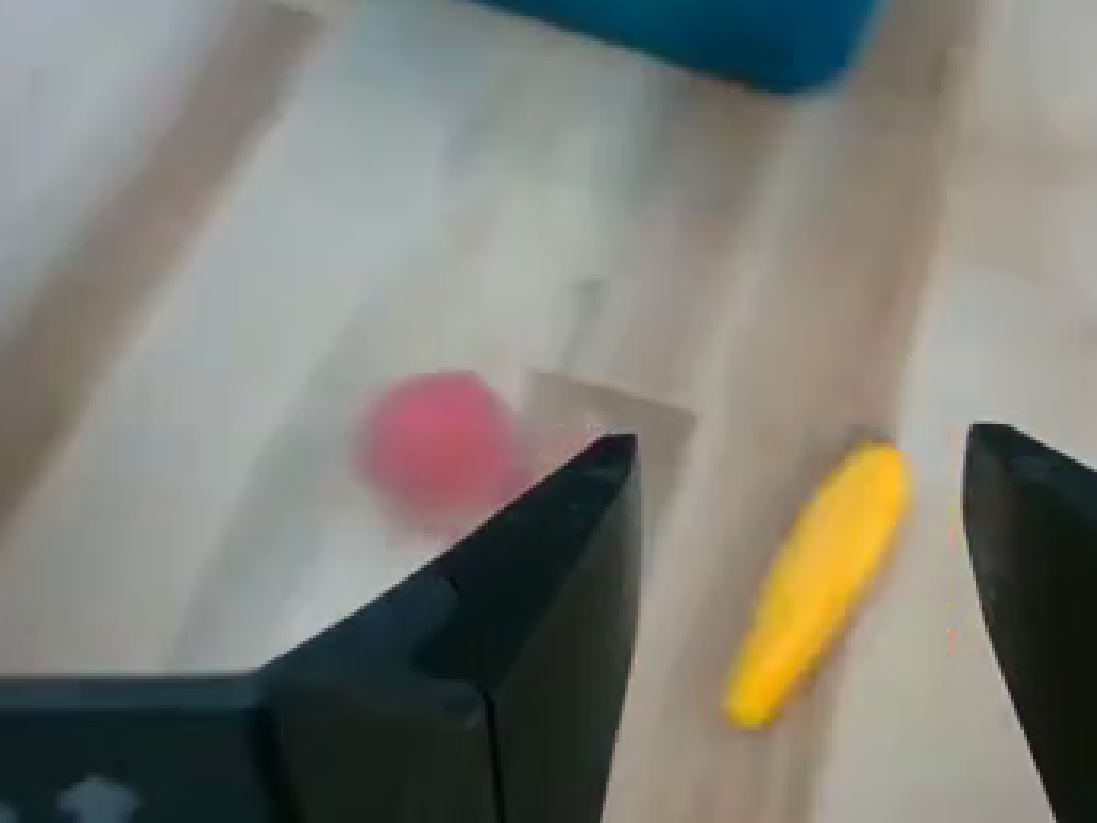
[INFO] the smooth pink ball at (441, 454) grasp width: 3 centimetres
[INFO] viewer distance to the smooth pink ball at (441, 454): 20 centimetres
